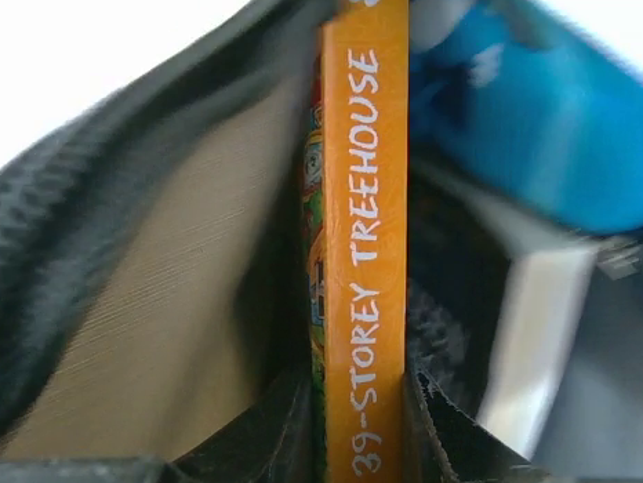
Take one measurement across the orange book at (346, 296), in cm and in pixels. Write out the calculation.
Actual span ≈ 2.0 cm
Edge pixels: (311, 296), (405, 297)
Span in the image = √((405 − 311)² + (297 − 296)²) = 94 px
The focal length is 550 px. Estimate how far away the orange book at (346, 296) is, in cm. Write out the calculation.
Distance = focal length × actual span / span in the image = 550 × 2.0 / 94 = 11.7 cm
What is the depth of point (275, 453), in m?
0.083
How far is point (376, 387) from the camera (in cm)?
11.5
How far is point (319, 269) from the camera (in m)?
0.115
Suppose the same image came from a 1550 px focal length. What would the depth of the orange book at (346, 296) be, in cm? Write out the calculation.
Distance = focal length × actual span / span in the image = 1550 × 2.0 / 94 = 33.0 cm
